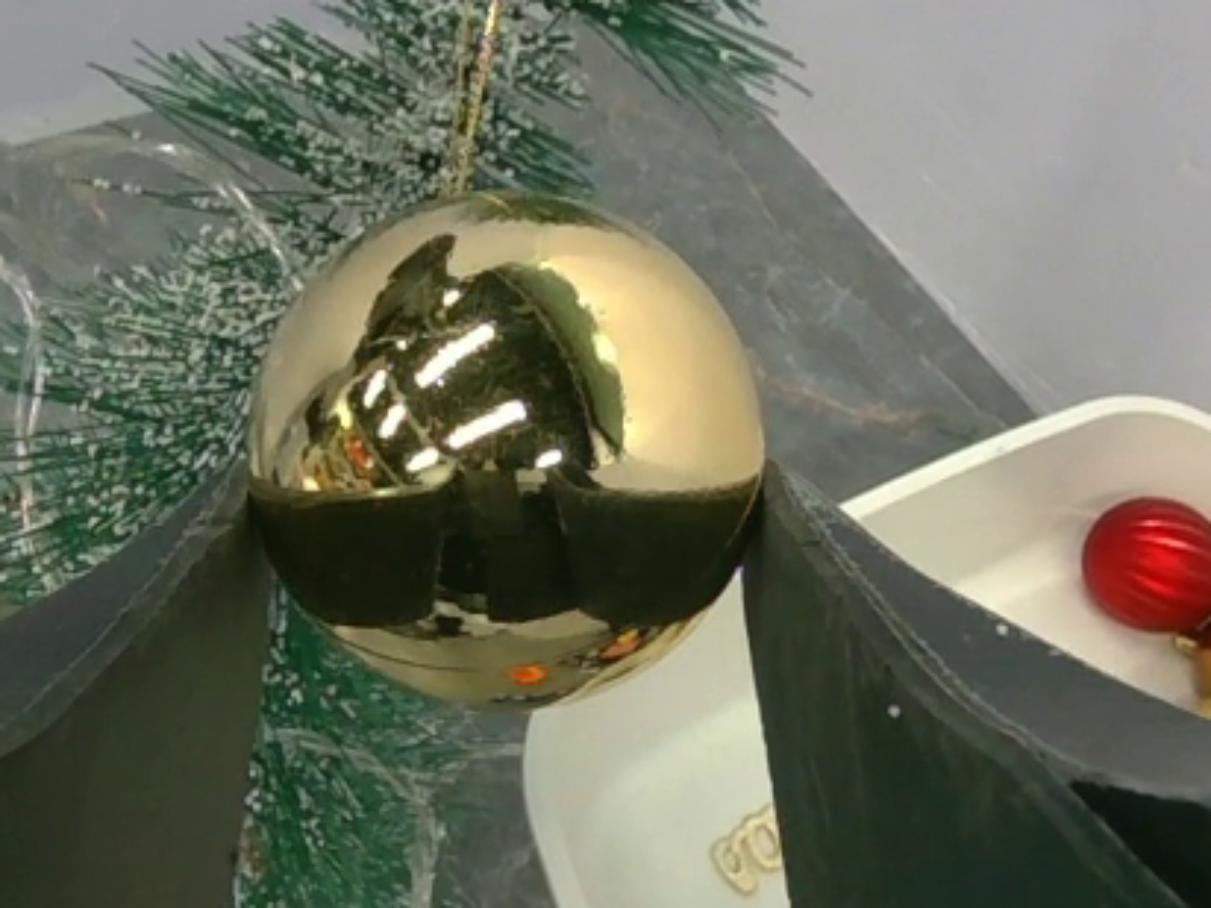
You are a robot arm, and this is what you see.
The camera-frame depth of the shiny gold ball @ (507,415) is 12 centimetres.
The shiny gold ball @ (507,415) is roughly 5 centimetres across.
